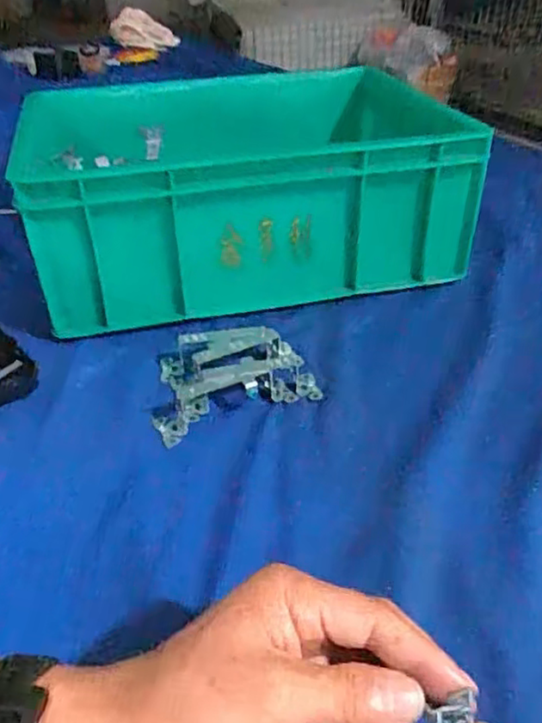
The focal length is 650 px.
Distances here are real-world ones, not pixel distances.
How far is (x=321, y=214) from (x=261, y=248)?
6.3 cm

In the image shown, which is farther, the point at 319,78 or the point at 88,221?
the point at 319,78

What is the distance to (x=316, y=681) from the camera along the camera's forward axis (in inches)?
9.42

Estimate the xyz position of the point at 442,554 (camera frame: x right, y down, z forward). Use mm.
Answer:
(140, 157, 525)

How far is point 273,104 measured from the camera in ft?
2.512

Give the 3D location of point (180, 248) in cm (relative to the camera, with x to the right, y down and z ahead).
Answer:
(-7.8, -9.8, 56.2)

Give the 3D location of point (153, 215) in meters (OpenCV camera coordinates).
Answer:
(-0.096, -0.119, 0.533)

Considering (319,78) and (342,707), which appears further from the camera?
(319,78)

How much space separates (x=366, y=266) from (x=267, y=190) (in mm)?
126

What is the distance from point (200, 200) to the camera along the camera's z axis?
0.530 m

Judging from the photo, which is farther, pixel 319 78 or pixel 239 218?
pixel 319 78

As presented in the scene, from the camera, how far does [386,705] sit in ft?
0.813

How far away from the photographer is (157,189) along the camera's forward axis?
514 millimetres

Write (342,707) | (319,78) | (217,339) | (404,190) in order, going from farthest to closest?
(319,78), (404,190), (217,339), (342,707)

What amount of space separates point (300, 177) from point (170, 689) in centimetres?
41.0

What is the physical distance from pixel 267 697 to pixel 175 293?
0.399m

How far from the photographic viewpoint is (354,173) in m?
0.542

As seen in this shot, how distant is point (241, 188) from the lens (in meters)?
0.530

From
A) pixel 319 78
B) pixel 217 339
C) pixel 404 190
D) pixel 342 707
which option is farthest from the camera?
pixel 319 78

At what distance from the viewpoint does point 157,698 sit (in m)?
0.238

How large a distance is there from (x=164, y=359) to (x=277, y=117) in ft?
1.260

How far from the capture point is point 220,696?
0.231m
